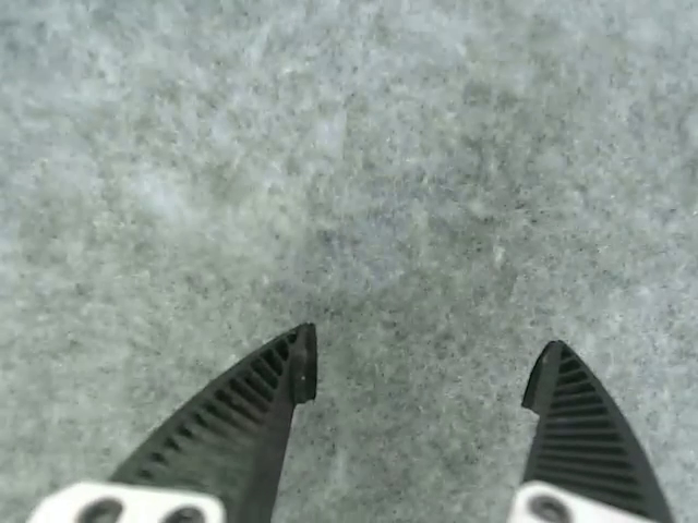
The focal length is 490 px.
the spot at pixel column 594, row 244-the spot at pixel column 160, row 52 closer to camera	spot at pixel column 160, row 52
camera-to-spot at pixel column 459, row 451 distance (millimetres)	141
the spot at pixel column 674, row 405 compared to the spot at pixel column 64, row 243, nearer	spot at pixel column 64, row 243
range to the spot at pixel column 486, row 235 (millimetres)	148
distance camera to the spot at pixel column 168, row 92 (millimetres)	130
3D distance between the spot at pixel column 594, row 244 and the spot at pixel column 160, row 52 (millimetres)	138
